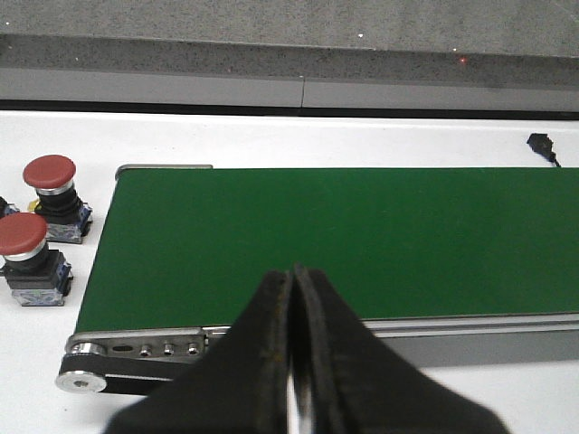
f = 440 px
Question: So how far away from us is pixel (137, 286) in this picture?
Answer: 297 millimetres

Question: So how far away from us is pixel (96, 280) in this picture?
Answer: 297 millimetres

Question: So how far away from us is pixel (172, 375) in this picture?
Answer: 271 millimetres

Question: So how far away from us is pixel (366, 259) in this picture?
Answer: 327 millimetres

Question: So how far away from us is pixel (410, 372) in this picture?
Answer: 66 millimetres

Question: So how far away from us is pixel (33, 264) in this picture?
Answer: 324 millimetres

